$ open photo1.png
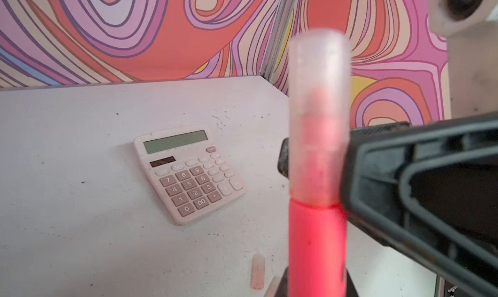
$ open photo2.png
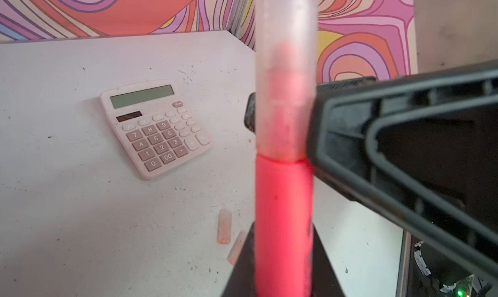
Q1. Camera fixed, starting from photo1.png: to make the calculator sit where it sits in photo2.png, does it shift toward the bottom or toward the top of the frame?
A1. Toward the top

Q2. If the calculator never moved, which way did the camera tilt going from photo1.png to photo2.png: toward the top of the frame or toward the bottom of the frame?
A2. Toward the bottom of the frame

